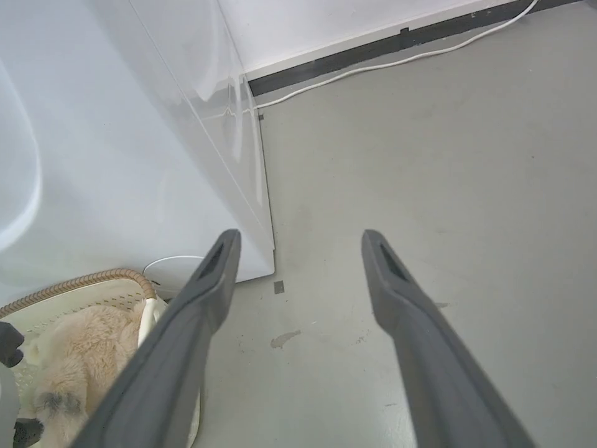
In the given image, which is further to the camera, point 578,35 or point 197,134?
point 578,35

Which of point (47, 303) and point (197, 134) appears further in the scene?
point (47, 303)

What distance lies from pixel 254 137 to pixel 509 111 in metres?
0.489

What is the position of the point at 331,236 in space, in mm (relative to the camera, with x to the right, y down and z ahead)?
(55, 21, 515)

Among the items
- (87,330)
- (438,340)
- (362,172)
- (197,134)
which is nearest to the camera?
(438,340)

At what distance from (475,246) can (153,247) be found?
44.4cm

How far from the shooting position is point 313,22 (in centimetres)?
66.9

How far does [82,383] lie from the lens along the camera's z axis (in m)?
0.275

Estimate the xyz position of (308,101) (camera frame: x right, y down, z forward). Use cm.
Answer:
(2.3, -29.4, 72.7)

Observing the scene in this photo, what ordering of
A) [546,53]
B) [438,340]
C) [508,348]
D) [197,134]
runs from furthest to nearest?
[546,53] > [508,348] > [197,134] > [438,340]

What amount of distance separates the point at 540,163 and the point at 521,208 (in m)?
0.099

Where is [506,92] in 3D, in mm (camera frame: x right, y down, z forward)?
(413, -262, 598)

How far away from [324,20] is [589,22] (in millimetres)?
601

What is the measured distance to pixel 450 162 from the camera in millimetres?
541

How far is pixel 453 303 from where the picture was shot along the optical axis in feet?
1.365

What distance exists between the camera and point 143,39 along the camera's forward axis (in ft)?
0.705

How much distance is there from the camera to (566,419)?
12.62 inches

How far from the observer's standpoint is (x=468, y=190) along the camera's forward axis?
0.503 m

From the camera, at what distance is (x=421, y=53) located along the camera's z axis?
0.716 meters

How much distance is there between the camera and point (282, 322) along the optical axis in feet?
1.486

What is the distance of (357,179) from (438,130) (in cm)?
18.8

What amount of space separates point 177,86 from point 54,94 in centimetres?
9.2
